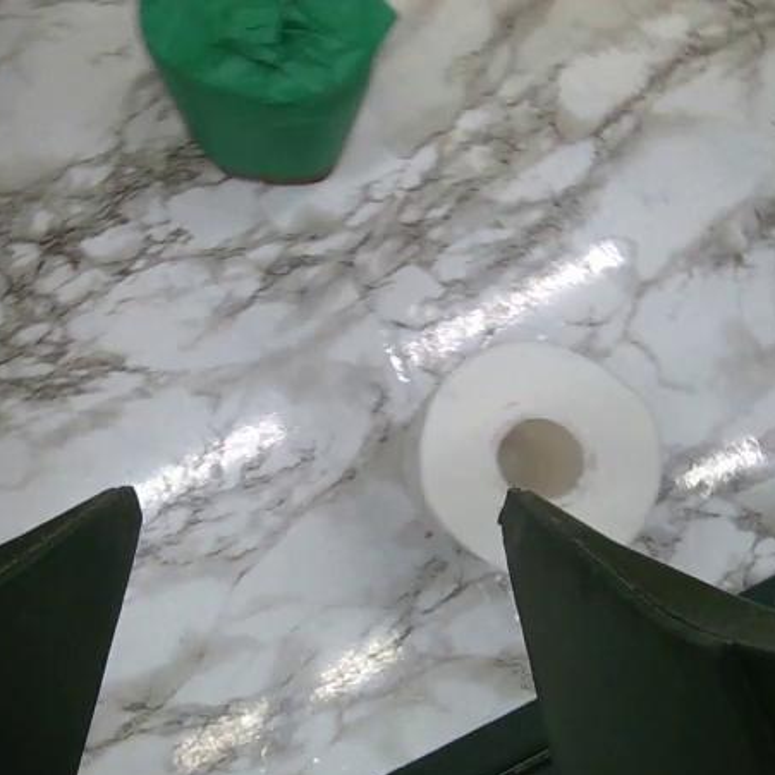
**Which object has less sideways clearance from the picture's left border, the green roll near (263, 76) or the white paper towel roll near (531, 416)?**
The green roll

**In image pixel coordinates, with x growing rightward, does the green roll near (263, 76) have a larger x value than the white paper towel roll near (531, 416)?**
No

